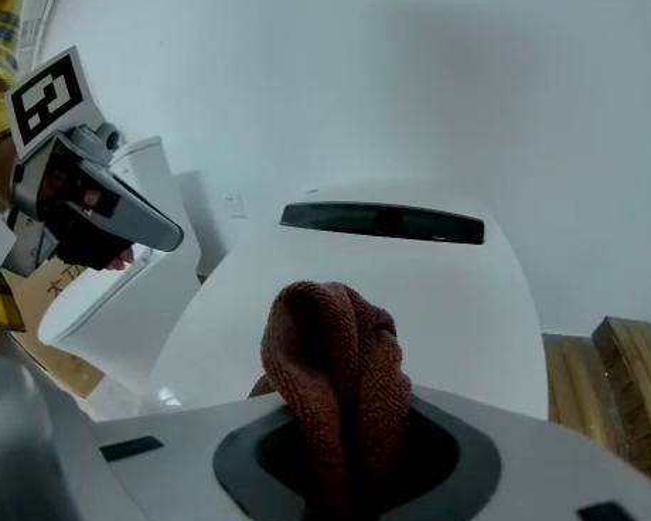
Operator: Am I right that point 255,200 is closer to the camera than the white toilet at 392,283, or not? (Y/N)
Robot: N
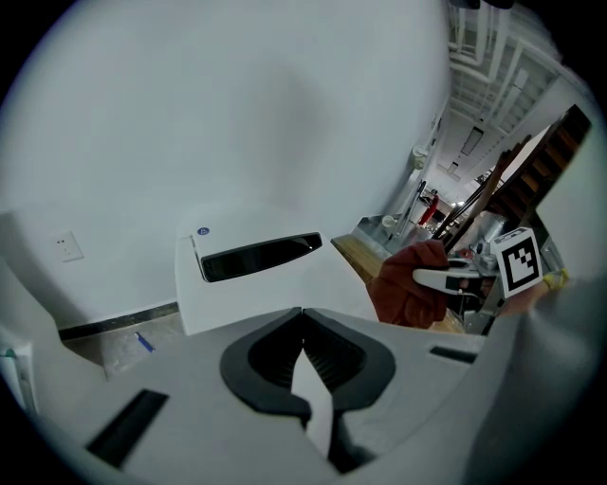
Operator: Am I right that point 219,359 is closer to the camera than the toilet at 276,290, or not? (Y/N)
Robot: Y
